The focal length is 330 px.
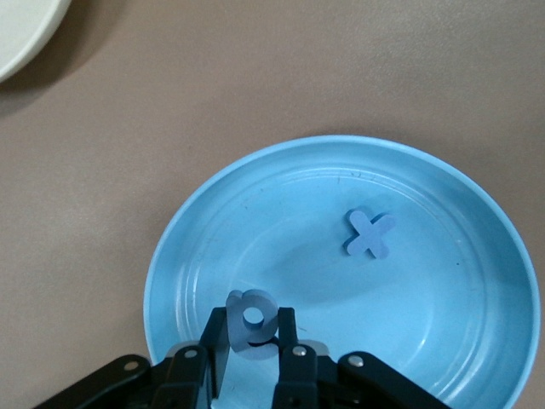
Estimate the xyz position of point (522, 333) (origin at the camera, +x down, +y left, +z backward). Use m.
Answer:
(0.063, -0.123, -0.162)

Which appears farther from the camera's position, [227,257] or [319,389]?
[227,257]

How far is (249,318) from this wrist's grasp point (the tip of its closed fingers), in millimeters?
19

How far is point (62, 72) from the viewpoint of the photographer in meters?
0.18

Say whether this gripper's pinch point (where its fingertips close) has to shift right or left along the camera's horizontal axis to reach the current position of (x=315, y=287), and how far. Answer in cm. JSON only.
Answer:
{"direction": "right", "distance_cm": 3.4}

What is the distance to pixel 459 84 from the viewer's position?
0.17 m

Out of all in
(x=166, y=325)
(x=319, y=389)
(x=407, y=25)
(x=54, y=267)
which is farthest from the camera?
(x=54, y=267)

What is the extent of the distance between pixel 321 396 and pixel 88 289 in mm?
165

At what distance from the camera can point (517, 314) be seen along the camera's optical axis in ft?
0.53

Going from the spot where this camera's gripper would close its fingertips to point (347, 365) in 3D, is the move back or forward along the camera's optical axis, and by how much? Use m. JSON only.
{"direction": "back", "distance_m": 0.057}

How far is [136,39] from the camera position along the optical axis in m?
0.17

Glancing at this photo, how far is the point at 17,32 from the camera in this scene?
161mm

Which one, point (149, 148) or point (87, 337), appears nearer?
point (149, 148)

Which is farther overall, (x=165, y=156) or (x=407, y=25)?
(x=165, y=156)

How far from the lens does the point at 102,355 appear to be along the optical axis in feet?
0.70

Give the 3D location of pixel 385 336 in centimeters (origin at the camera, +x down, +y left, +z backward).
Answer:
(7.6, -6.4, -18.9)

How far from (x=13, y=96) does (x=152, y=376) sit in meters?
0.17

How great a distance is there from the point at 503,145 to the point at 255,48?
0.14 meters

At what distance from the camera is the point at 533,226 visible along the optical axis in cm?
17.6

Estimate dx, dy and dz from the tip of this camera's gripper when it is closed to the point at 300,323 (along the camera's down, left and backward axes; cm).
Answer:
(0.9, -2.6, -2.9)

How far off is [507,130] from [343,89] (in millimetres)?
87

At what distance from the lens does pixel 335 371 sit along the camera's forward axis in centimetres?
11.1

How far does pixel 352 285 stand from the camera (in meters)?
0.18

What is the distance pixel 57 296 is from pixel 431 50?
259 millimetres

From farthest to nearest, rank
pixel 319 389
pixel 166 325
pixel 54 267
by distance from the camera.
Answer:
pixel 54 267 > pixel 166 325 > pixel 319 389

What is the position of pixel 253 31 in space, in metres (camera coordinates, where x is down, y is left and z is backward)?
(-0.089, 0.011, -0.168)

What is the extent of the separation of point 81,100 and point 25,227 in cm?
8.7
